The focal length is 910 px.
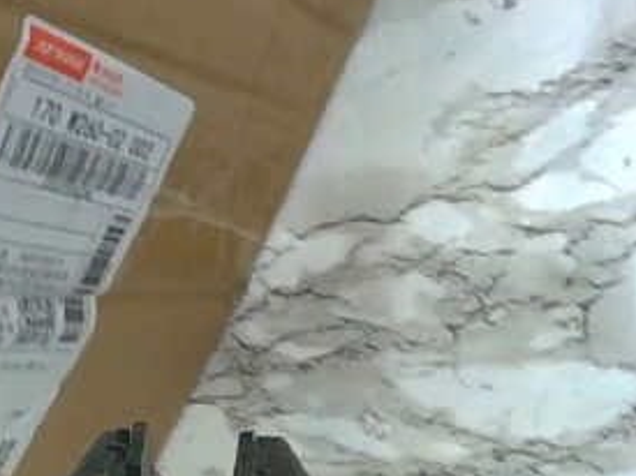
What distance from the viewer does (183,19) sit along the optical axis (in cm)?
22.5

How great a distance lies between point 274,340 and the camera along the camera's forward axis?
32.6 centimetres

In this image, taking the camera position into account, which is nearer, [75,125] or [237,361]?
[75,125]

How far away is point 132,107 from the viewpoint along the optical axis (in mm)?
223

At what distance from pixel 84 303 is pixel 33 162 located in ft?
0.182

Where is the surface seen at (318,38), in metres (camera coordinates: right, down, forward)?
(-0.001, -0.062, 0.292)

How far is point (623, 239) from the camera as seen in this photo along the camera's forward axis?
284mm

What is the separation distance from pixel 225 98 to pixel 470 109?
0.285 feet

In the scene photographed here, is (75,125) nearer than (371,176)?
Yes

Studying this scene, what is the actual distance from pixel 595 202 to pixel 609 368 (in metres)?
0.051

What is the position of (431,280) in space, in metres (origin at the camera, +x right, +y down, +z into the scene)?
(0.037, 0.015, 0.305)

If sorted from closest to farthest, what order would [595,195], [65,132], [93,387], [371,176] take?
[65,132] → [93,387] → [595,195] → [371,176]

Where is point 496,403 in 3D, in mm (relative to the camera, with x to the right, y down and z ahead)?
(57, 54, 296)

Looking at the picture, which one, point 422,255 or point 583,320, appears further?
point 422,255

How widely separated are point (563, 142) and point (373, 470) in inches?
4.89

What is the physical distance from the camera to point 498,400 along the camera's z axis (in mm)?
295

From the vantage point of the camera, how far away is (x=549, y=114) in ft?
0.964

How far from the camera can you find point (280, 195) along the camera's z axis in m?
0.320

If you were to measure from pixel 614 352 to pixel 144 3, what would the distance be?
0.569 feet

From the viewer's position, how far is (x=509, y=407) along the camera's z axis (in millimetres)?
294

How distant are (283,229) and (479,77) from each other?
0.274ft

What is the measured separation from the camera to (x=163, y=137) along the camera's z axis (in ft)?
0.786

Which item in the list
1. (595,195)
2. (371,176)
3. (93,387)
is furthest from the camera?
(371,176)
